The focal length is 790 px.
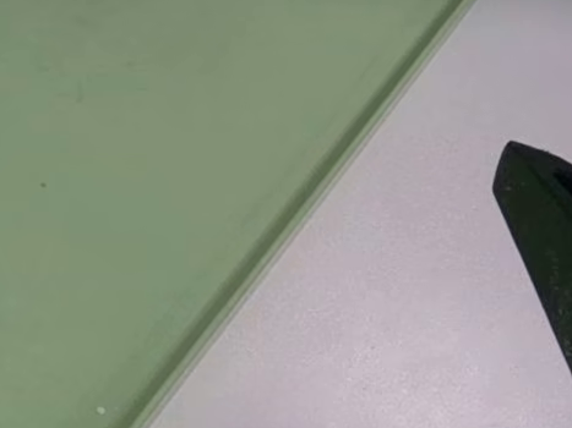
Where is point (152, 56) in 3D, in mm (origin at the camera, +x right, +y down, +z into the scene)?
(-58, -68, 337)

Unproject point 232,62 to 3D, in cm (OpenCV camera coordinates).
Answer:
(-2.4, -6.7, 34.8)

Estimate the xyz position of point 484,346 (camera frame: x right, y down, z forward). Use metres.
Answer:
(0.075, 0.052, 0.328)

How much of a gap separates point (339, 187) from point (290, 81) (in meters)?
0.053

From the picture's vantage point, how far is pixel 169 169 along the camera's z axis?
0.318m

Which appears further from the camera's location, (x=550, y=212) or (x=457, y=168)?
(x=457, y=168)

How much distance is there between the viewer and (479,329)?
33.1cm

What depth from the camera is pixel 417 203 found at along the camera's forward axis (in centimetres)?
34.7

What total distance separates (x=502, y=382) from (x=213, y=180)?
0.446ft

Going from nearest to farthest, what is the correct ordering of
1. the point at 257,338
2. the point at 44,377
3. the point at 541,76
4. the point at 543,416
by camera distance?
1. the point at 44,377
2. the point at 257,338
3. the point at 543,416
4. the point at 541,76

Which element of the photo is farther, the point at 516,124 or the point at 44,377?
the point at 516,124

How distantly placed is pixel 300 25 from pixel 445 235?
4.48 inches

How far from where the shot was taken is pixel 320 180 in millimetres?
334

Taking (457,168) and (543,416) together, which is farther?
(457,168)

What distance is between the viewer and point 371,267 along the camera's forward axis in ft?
1.076

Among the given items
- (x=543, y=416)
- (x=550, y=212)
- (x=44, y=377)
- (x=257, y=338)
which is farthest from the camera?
(x=543, y=416)

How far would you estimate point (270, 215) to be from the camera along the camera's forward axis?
323 millimetres

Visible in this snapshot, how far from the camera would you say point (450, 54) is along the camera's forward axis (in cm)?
38.6

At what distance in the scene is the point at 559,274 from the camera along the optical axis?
0.374ft

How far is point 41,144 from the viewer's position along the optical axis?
1.004 ft

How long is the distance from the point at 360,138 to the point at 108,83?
10.9 cm

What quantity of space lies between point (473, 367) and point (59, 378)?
0.159 m

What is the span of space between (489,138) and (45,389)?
222 mm
